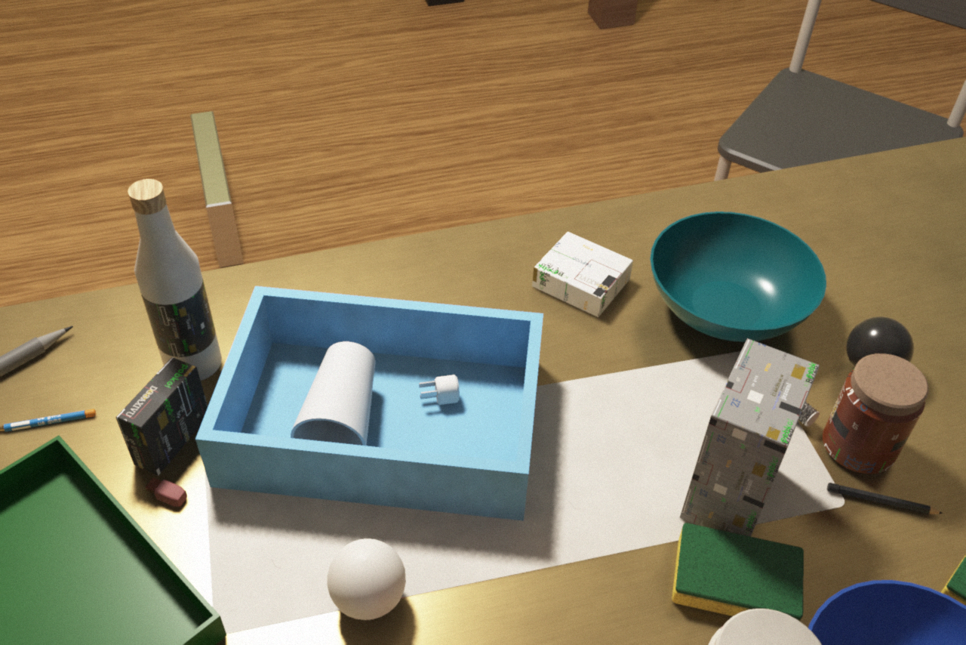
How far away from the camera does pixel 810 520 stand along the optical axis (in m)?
0.928

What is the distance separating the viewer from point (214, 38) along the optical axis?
3273 mm

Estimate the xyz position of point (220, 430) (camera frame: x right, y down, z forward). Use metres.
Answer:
(-0.244, 0.100, 0.913)

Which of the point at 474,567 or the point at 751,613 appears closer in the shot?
the point at 751,613

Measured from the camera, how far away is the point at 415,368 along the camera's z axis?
1042 millimetres

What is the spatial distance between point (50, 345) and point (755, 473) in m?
0.733

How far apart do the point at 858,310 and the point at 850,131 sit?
1.209 metres

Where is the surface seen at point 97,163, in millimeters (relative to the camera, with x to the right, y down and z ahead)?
(-1094, -451, 2786)

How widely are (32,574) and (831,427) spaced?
75.6 cm

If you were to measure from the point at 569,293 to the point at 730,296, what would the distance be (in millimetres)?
189

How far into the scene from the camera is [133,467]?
949mm

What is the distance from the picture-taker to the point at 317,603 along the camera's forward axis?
2.803ft

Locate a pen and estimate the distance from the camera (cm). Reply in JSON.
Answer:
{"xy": [47, 420], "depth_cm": 97.7}

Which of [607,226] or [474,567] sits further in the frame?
[607,226]

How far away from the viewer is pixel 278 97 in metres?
3.041

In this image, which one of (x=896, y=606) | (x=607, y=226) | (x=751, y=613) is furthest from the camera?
(x=607, y=226)

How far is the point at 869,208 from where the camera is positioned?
4.128 ft

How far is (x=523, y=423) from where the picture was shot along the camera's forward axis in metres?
0.903

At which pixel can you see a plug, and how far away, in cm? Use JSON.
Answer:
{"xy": [167, 492], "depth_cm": 91.4}
